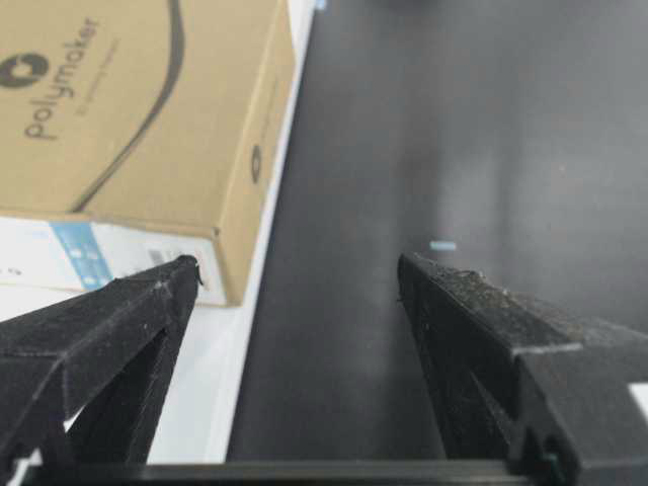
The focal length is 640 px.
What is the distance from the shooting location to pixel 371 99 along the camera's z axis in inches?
21.97

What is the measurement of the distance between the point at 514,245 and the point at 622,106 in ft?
0.609

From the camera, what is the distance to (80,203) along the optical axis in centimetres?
33.0

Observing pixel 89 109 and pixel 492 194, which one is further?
pixel 492 194

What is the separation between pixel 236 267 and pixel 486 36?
37.8 centimetres

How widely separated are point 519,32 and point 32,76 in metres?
0.430

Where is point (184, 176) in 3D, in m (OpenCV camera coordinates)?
(-0.067, -0.033, 0.338)

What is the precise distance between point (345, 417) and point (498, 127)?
0.946 feet

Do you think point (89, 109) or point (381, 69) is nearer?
point (89, 109)

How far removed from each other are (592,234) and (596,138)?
4.08 inches

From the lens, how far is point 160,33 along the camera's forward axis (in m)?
0.416

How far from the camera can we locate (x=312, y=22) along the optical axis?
0.604 meters

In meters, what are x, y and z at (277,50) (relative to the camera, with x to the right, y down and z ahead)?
(-0.023, -0.125, 0.428)

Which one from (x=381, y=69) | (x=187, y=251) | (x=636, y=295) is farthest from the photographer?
(x=381, y=69)

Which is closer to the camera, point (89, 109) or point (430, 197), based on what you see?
point (89, 109)

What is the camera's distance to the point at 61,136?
361 mm

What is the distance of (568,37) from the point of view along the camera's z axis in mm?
595

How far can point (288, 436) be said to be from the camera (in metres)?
0.373

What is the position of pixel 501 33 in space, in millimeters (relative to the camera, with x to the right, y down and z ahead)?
(177, -191, 600)

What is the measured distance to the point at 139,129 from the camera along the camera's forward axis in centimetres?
36.1

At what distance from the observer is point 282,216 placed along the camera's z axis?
0.482m

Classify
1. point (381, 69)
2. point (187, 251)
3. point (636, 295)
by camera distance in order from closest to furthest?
point (187, 251)
point (636, 295)
point (381, 69)

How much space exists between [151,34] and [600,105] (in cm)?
37.4
